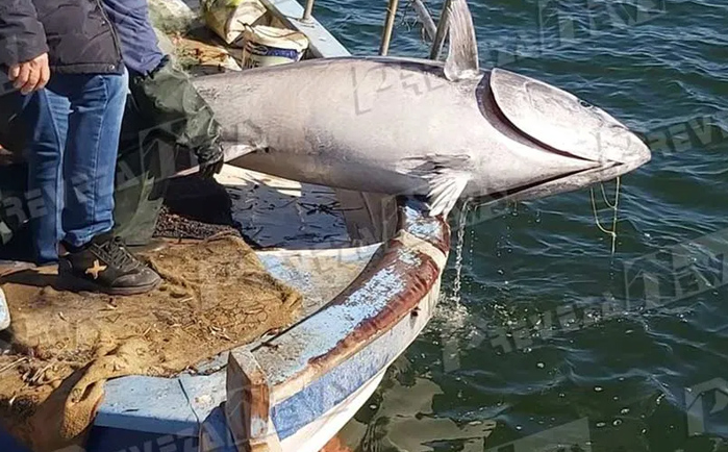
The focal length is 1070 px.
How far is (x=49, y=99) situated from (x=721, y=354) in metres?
4.29

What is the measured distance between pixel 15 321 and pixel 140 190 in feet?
2.85

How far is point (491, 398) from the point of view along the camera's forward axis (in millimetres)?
6014

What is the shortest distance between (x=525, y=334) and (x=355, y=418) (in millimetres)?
1309

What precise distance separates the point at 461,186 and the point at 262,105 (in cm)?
102

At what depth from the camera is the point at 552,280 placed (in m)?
7.02

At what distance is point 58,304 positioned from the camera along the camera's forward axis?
4.01 metres

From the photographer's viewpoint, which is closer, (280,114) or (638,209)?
(280,114)

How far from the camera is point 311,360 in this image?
3355mm

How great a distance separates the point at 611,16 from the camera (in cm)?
1105

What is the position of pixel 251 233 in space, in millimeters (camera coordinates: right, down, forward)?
(-518, 36, 4925)

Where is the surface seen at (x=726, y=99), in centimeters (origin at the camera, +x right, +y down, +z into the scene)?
(311, -109, 926)

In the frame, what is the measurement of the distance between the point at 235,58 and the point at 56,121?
3023mm

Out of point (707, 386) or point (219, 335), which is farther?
point (707, 386)

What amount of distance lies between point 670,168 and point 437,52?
11.6 ft

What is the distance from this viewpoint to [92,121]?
3.90 metres

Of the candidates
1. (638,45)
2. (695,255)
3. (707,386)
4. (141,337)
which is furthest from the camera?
(638,45)

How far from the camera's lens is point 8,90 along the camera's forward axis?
380 cm

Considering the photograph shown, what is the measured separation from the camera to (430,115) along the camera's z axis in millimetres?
4906

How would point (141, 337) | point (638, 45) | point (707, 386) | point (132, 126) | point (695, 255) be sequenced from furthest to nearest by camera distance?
point (638, 45)
point (695, 255)
point (707, 386)
point (132, 126)
point (141, 337)

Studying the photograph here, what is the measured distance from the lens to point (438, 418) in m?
5.87

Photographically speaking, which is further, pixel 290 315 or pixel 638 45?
pixel 638 45

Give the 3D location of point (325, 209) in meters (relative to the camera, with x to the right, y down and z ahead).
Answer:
(-0.19, -0.08, 5.29)
